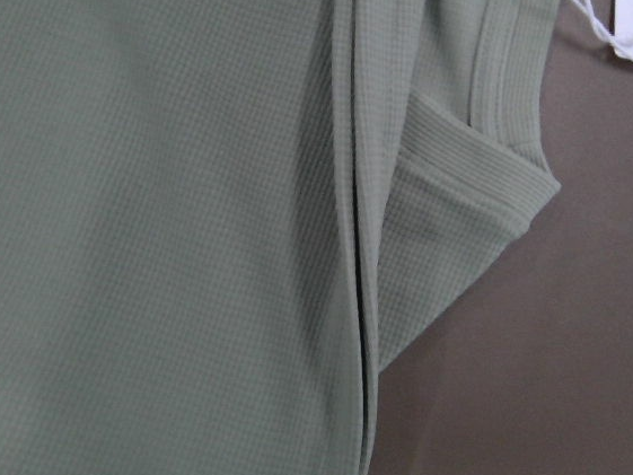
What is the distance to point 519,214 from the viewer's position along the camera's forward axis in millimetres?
174

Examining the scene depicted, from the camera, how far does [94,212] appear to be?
166mm

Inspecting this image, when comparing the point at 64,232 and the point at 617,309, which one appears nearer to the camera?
the point at 64,232

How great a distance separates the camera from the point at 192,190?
16.7 centimetres

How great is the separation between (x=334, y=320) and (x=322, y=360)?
0.014m

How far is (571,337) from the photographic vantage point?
0.184 m

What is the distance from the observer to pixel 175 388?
0.547ft

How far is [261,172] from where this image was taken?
17.0cm

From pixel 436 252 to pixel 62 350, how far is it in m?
0.124

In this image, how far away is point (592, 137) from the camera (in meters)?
0.187

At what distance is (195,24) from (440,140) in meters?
0.090

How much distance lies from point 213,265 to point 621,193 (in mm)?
148

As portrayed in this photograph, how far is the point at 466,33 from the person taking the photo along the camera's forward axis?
180mm

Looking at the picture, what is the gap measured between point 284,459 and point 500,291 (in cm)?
9.2

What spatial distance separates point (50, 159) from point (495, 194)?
5.72 inches

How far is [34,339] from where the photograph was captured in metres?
0.164

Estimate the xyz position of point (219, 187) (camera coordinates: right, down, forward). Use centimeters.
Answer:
(-3.1, -1.6, 16.9)

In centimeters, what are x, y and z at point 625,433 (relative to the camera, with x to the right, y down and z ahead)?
(11.1, 7.0, 18.5)

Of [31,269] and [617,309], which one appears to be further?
[617,309]

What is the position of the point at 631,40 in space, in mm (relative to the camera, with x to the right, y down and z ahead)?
(117, -73, 188)
